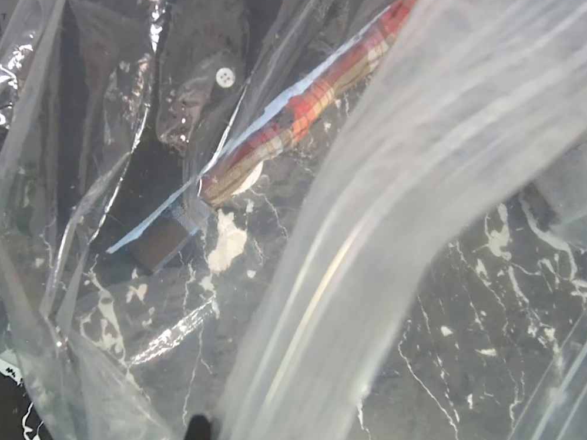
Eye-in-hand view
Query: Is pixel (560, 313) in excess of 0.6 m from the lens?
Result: no
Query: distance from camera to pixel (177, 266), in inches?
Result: 9.5 in
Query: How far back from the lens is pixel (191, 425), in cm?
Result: 8.2 cm
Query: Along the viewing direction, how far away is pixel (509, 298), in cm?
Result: 32.0 cm
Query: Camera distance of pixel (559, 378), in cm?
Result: 31.4 cm
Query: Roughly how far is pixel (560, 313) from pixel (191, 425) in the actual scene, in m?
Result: 0.322 m
